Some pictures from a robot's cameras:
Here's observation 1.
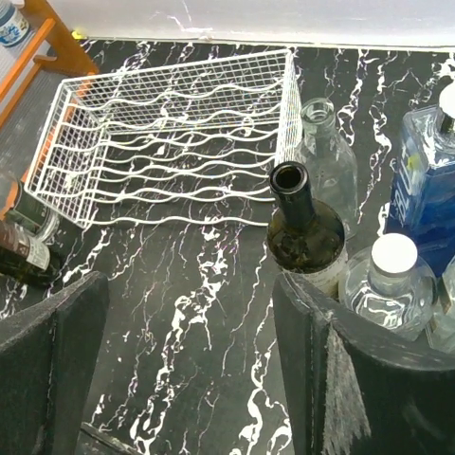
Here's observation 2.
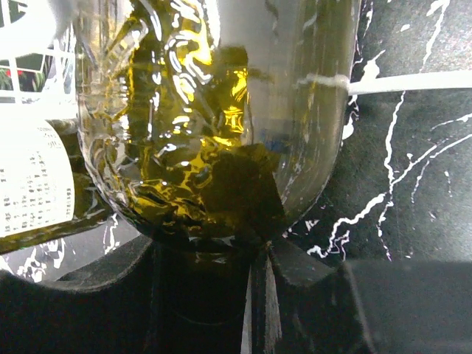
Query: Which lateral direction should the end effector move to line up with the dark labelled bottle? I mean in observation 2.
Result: Left.
